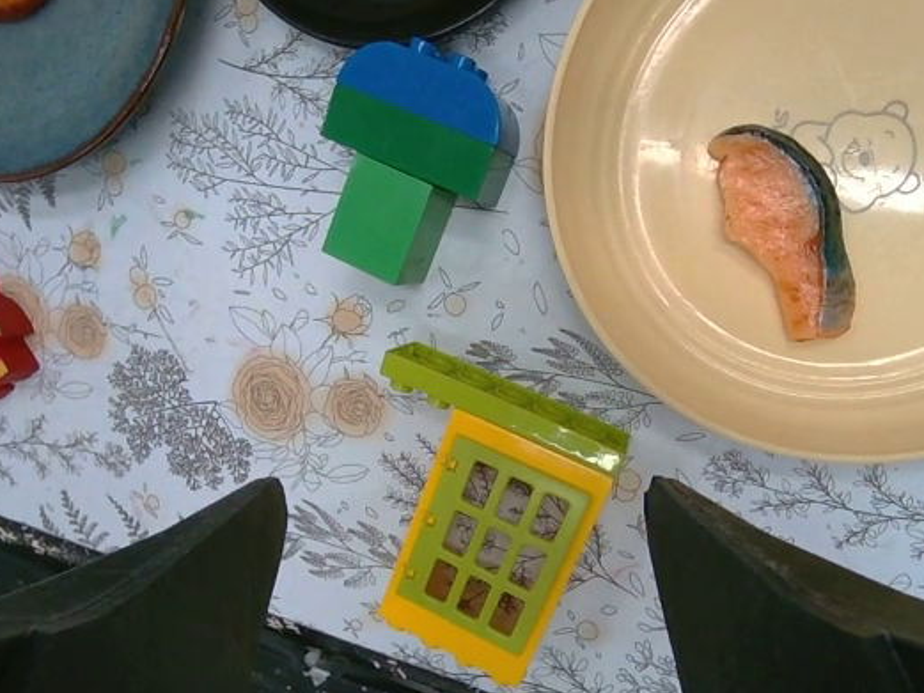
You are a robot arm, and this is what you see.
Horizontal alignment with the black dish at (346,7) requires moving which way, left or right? left
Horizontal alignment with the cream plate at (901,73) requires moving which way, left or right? right
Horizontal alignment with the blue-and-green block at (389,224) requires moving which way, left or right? left
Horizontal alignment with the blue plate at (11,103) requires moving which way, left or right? left
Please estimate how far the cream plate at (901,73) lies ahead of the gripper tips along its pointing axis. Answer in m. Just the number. 0.146
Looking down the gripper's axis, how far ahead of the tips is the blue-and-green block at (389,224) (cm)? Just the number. 12.9
